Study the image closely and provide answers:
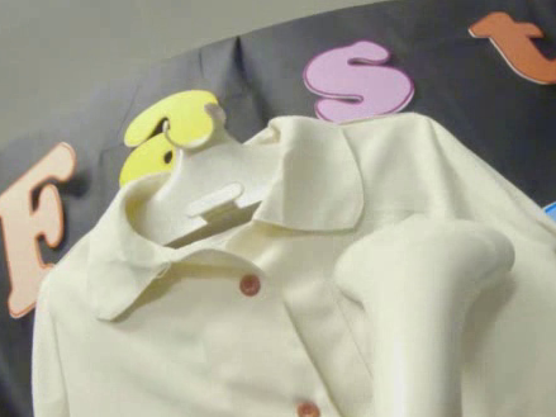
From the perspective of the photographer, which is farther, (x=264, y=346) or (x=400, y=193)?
(x=400, y=193)

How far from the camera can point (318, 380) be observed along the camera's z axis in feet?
0.736

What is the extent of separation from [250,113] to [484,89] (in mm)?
458

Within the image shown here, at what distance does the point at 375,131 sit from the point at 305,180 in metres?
0.090

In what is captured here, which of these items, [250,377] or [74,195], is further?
[74,195]

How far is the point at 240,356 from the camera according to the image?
24.3cm

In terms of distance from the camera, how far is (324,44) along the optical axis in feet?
2.838

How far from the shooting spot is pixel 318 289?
10.15 inches

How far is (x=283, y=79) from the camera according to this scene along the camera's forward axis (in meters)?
0.825

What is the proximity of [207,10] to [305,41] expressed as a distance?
1.545 m

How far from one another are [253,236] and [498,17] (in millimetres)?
966

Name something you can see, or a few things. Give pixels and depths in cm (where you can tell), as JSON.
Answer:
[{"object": "pale hanger", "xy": [209, 189]}, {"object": "cream button-up shirt", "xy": [199, 365], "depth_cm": 24.7}, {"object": "cream garment steamer", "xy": [419, 354], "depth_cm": 13.0}]

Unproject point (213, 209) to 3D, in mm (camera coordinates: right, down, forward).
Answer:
(-49, 0, 309)

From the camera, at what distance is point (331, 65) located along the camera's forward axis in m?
0.821

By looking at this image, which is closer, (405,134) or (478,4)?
(405,134)

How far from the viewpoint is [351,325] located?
242 mm

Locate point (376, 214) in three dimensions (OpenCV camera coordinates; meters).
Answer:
(0.068, 0.005, 0.283)

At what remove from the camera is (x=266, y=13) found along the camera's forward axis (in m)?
2.252
